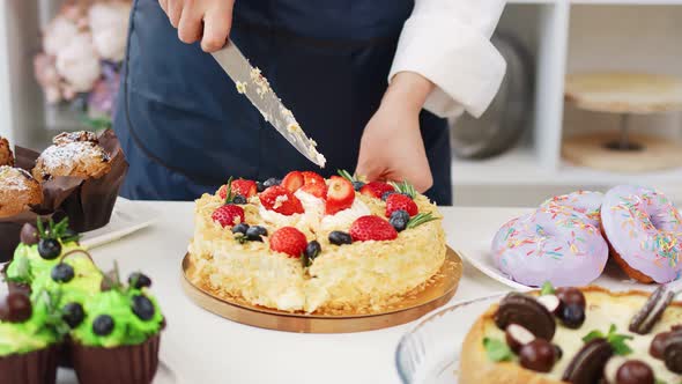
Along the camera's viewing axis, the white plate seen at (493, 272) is 4 feet out.
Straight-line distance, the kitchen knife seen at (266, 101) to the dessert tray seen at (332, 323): 1 foot.
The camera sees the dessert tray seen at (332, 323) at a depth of 4 feet.
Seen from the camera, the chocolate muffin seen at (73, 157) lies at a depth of 5 feet.
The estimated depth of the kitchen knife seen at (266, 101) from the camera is 5 feet.
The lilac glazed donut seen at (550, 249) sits 4 feet from the camera.
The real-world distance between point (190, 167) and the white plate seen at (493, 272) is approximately 2 feet.
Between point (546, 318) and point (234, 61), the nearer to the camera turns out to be point (546, 318).
